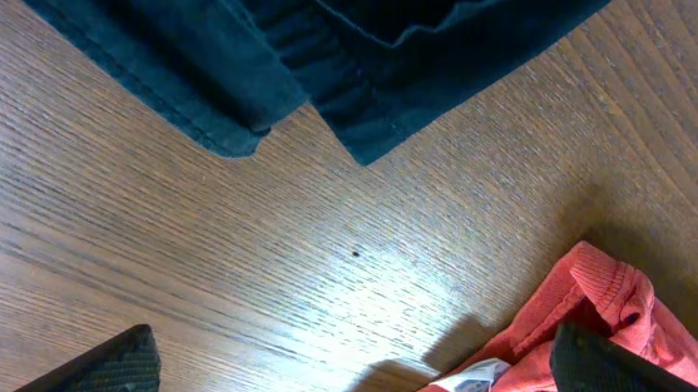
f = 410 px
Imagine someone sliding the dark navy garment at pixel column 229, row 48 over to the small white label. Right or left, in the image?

Right

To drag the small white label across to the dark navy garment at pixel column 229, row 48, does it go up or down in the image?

Up

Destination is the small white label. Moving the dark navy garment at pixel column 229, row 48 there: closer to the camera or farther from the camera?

Farther

